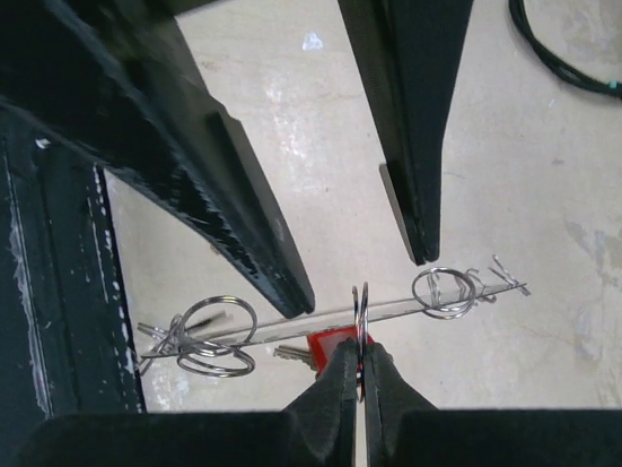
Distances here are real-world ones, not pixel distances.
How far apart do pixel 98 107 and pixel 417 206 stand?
0.210 feet

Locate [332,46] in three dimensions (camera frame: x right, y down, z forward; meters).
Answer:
(0.019, -0.156, 0.415)

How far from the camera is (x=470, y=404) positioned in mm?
381

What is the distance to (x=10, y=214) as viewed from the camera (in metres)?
0.39

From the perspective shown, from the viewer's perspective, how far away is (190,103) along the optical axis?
3.63 inches

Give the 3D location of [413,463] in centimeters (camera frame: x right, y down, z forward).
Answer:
(0.8, 1.7, 3.6)

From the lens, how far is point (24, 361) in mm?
375

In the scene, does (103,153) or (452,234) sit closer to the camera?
(103,153)

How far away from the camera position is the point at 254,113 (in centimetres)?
40.8

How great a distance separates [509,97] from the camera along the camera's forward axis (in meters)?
0.41

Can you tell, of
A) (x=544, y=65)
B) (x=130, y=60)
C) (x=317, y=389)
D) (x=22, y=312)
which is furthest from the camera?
(x=544, y=65)

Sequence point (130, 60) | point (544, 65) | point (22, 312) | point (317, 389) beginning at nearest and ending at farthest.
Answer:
point (130, 60)
point (317, 389)
point (22, 312)
point (544, 65)

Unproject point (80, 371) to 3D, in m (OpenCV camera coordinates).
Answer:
(-0.168, 0.101, 0.377)

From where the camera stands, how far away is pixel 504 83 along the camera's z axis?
415 mm

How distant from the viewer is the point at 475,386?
0.38m

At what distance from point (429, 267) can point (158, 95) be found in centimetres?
34.1

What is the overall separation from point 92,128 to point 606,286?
43.2 centimetres

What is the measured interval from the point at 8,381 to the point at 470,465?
419 mm

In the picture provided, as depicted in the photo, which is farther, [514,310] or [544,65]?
[544,65]

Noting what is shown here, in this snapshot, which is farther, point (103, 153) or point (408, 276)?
point (408, 276)

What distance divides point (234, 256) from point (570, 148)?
396mm

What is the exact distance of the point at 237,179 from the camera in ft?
0.34

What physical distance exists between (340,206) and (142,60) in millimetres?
327
